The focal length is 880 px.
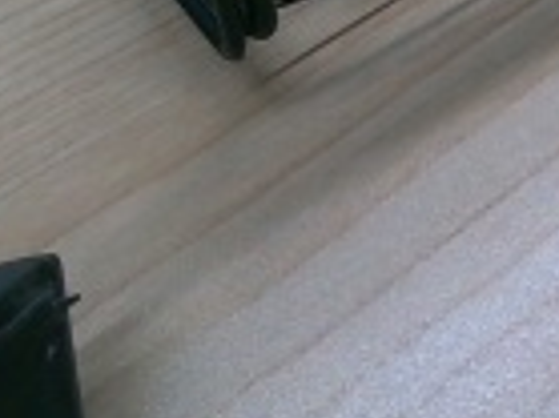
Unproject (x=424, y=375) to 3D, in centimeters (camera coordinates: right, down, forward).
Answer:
(1.7, 1.9, 9.9)

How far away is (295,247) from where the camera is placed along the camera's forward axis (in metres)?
0.109

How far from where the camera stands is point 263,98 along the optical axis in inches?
4.73

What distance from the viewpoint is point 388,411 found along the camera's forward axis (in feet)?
0.319

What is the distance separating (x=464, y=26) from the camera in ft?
0.399

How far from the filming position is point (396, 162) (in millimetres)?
112

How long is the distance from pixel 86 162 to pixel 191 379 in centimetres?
3.4

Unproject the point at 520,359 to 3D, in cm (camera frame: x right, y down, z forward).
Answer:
(2.8, 1.7, 9.8)

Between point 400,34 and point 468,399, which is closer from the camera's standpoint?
point 468,399

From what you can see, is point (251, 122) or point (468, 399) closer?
point (468, 399)

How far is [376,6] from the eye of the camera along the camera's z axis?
0.410 feet

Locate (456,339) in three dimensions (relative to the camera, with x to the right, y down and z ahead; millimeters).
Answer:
(21, 15, 100)

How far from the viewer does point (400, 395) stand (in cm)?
9.8

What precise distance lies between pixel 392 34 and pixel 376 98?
0.011 metres

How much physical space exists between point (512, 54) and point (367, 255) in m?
0.036

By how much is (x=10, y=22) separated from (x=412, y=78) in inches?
2.29

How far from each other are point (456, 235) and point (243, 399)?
0.032 meters

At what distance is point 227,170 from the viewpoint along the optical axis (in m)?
0.115

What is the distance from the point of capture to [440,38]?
4.77 inches

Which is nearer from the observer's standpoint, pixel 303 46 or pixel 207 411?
pixel 207 411

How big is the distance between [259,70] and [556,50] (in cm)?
4.1
